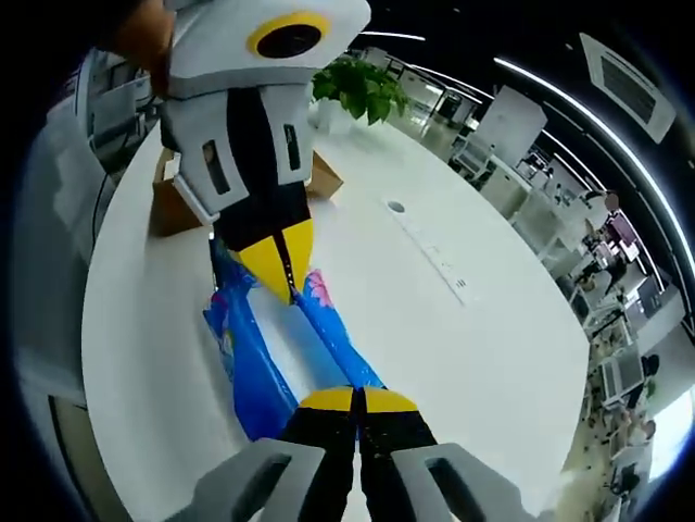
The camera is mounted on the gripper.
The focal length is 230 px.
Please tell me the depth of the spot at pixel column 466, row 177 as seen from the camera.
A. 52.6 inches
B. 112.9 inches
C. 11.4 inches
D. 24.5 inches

B

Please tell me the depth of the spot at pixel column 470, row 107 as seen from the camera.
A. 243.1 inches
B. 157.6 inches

B

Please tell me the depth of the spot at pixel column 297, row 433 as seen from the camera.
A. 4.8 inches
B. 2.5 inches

B

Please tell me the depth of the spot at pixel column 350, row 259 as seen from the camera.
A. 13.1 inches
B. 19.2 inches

A

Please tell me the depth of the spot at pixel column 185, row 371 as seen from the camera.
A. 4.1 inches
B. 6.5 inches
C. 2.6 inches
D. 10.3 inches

B

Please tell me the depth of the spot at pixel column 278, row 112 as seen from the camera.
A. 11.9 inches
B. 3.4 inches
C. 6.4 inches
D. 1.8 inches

B

